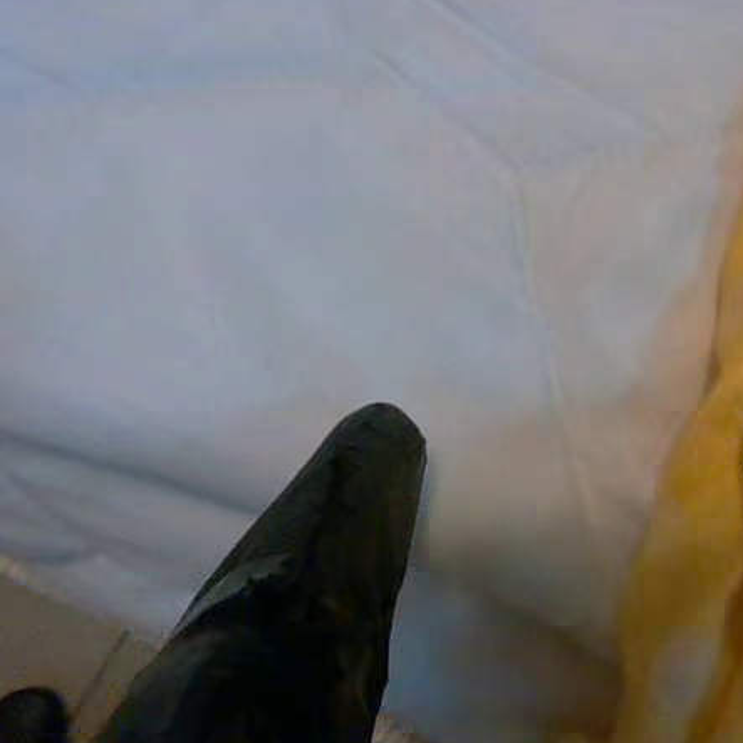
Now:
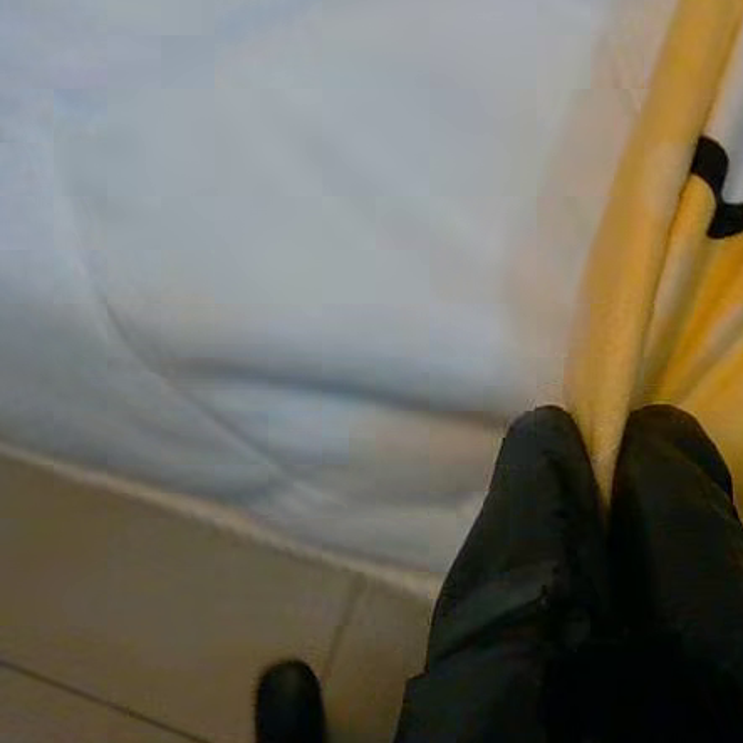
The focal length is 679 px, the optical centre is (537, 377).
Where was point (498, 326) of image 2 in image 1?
hidden
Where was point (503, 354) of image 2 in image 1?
hidden
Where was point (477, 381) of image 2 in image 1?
hidden
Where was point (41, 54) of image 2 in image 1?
out of view
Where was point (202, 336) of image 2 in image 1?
out of view
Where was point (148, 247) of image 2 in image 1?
out of view
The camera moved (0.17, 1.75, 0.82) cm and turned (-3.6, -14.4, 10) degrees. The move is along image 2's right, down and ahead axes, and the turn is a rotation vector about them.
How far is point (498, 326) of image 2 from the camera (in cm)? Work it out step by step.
Match in image 1: hidden, so can't triangulate
Depth ≈ 11.0 cm
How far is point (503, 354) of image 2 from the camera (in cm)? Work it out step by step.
Match in image 1: hidden, so can't triangulate
Depth ≈ 10.9 cm
